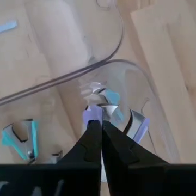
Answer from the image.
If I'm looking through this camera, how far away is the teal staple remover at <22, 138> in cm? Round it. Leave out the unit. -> 24
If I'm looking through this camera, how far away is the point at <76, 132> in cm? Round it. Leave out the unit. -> 25
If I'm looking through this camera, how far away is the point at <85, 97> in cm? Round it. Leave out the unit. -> 26
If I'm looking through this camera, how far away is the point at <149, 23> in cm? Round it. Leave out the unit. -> 27
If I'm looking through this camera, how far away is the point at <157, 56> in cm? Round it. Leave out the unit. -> 27
